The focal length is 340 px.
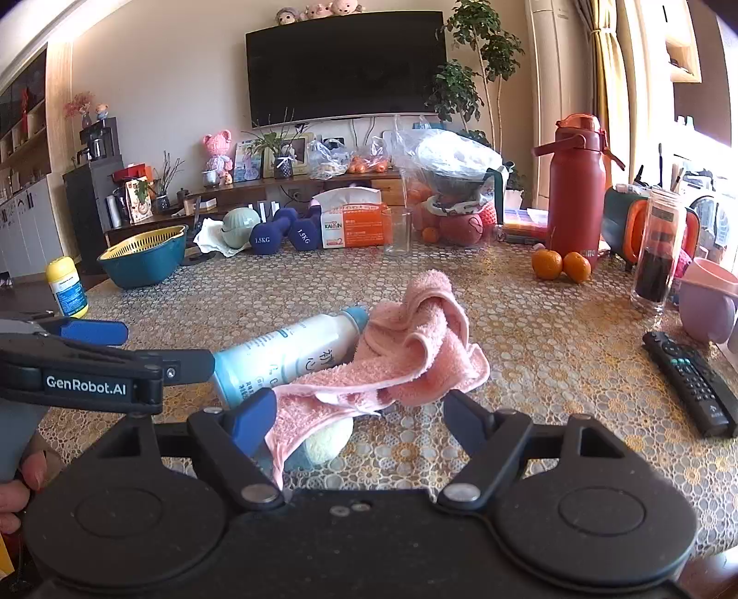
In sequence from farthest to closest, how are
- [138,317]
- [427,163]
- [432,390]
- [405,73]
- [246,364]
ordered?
[405,73] > [427,163] > [138,317] > [246,364] > [432,390]

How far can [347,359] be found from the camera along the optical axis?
0.315 meters

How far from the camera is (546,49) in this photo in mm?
1135

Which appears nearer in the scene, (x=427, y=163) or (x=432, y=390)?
(x=432, y=390)

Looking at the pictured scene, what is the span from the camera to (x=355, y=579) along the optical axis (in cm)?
3.7

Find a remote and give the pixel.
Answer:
[691,383]

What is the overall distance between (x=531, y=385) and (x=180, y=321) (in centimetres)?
43.3

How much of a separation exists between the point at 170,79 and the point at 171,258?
2196 millimetres

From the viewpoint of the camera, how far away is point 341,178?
170.7cm

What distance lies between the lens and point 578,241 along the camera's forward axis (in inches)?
18.35

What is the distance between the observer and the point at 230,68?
1.683m

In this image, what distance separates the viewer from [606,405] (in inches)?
9.56

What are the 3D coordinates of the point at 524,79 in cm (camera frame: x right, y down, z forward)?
(87.2, -127.0, 138.5)

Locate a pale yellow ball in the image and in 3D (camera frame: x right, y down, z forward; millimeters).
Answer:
(328, 440), at (-23, 84, 217)

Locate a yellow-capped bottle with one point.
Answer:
(67, 287)

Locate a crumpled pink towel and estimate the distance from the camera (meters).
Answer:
[415, 354], 0.235 meters

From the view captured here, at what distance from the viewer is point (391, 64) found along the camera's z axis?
154.5 cm

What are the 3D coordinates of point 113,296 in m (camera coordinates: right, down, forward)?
(-0.474, -0.033, 0.526)

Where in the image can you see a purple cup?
[705,304]

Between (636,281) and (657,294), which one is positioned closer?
(657,294)

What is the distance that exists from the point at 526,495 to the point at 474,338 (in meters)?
0.319

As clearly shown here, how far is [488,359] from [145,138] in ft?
9.081
